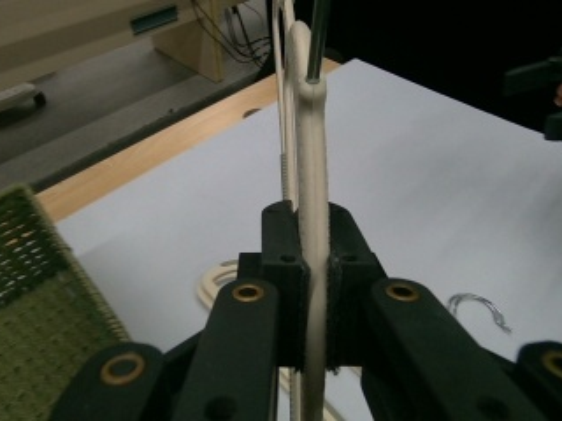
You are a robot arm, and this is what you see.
Prompt: How far does the point at (341, 348) sit from the point at (473, 141) in cm? Spell it out.
Response: Fifty-eight centimetres

Prompt: Work out how much farther the point at (79, 130) lies from the camera than the point at (341, 348) does. [cm] Spell it out.
Response: One hundred fifty-one centimetres

Prompt: How far apart, point to point, are the point at (241, 393) and the point at (57, 164) in cm? Spell it out.
Response: One hundred sixty-six centimetres

Prompt: From the camera, how far is the point at (329, 321) in cm? Spell it out.
Response: Eight centimetres

Prompt: Is the point at (241, 393) or the point at (176, 62) the nearer one?
Response: The point at (241, 393)

